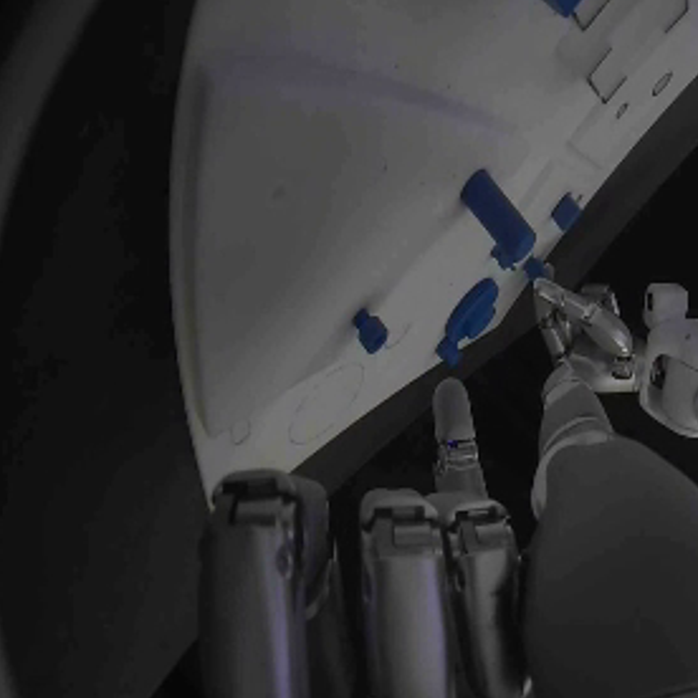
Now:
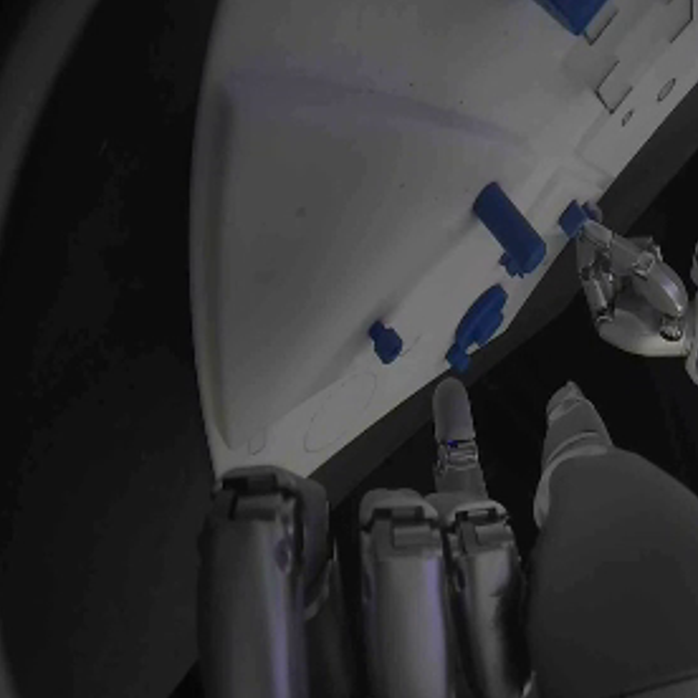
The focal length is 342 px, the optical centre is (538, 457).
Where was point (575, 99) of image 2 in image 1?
[567, 88]
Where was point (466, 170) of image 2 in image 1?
[454, 156]
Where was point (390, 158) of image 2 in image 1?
[374, 140]
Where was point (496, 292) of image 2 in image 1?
[488, 285]
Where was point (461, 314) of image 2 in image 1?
[452, 307]
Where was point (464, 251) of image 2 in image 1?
[453, 239]
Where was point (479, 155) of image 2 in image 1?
[467, 141]
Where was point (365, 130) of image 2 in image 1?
[347, 111]
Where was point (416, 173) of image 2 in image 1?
[401, 157]
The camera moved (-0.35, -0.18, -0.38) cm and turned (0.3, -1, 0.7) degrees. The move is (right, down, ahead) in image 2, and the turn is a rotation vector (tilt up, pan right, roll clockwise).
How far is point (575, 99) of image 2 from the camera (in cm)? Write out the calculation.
Match in image 1: (567, 88)
Lens distortion: too large to triangulate
Estimated depth ≈ 15.7 cm
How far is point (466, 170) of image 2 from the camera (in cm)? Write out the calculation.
Match in image 1: (454, 156)
Lens distortion: too large to triangulate
Estimated depth ≈ 12.1 cm
